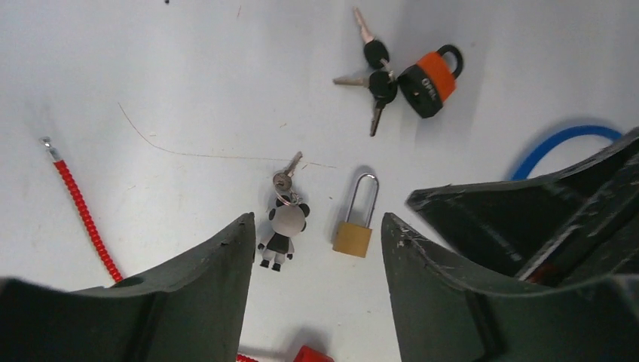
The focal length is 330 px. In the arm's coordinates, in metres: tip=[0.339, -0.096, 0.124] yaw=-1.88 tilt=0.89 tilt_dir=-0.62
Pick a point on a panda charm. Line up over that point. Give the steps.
Panda charm: pixel (287, 216)
Spot straight below the gripper: (269, 200)
Error right in the image: about 0.010 m
Error up in the image: about -0.012 m
Image right, in the arm's axes = (cos(yaw), sin(yaw)) = (cos(-1.88), sin(-1.88)) = (-0.304, -0.953)
Image up, in the arm's axes = (-sin(yaw), cos(yaw)) = (0.953, -0.304)
Move = error right * image right + error up * image up = 0.010 * (-0.304, -0.953) + (-0.012) * (0.953, -0.304) = (-0.014, -0.006) m
Goal = tip + move = (0.339, -0.096) + (-0.014, -0.006) = (0.325, -0.102) m
Length of the move = sqrt((-0.014)^2 + (-0.006)^2) = 0.015 m
Lined up already (within 0.02 m)? 0.015 < 0.02, so yes
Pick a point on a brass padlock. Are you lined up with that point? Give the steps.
Brass padlock: pixel (353, 234)
Spot straight below the gripper: (269, 200)
Error right in the image: about 0.069 m
Error up in the image: about -0.032 m
Image right, in the arm's axes = (cos(yaw), sin(yaw)) = (cos(-1.88), sin(-1.88)) = (-0.304, -0.953)
Image up, in the arm's axes = (-sin(yaw), cos(yaw)) = (0.953, -0.304)
Move = error right * image right + error up * image up = 0.069 * (-0.304, -0.953) + (-0.032) * (0.953, -0.304) = (-0.051, -0.056) m
Goal = tip + move = (0.339, -0.096) + (-0.051, -0.056) = (0.288, -0.152) m
Length of the move = sqrt((-0.051)^2 + (-0.056)^2) = 0.076 m
Lined up (within 0.02 m)? 0.076 >= 0.02, so no
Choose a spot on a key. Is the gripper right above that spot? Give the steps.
Key: pixel (376, 52)
Spot straight below the gripper: (269, 200)
Error right in the image: about 0.091 m
Error up in the image: about 0.123 m
Image right, in the arm's axes = (cos(yaw), sin(yaw)) = (cos(-1.88), sin(-1.88)) = (-0.304, -0.953)
Image up, in the arm's axes = (-sin(yaw), cos(yaw)) = (0.953, -0.304)
Move = error right * image right + error up * image up = 0.091 * (-0.304, -0.953) + 0.123 * (0.953, -0.304) = (0.090, -0.124) m
Goal = tip + move = (0.339, -0.096) + (0.090, -0.124) = (0.429, -0.220) m
Length of the move = sqrt(0.090^2 + (-0.124)^2) = 0.153 m
Lined up (within 0.02 m)? 0.153 >= 0.02, so no
